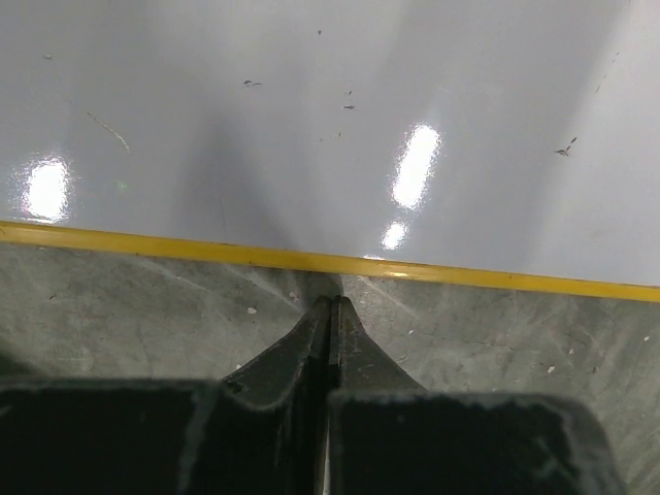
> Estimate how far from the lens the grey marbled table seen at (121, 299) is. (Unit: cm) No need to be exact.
14 cm
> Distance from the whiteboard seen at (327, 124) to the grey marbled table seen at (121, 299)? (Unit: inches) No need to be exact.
3 in
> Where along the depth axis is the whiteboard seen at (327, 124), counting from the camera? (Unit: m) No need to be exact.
0.13 m
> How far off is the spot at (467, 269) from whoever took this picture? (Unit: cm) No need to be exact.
15 cm
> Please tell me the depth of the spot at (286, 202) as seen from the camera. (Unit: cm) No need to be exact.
14 cm
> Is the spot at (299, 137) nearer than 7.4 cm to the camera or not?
No
